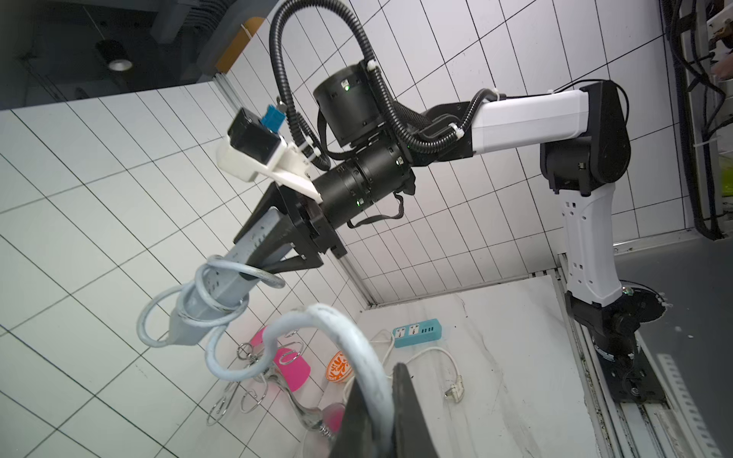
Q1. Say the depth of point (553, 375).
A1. 51.1 cm

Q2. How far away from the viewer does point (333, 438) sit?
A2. 62.2 cm

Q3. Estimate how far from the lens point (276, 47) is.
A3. 22.6 cm

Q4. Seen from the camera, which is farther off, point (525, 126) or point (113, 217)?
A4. Point (113, 217)

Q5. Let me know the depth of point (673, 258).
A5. 56.4 cm

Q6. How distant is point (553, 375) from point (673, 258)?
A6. 37.1 cm

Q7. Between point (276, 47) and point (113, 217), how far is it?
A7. 56.9 cm

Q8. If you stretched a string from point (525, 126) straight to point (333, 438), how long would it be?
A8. 72.8 cm

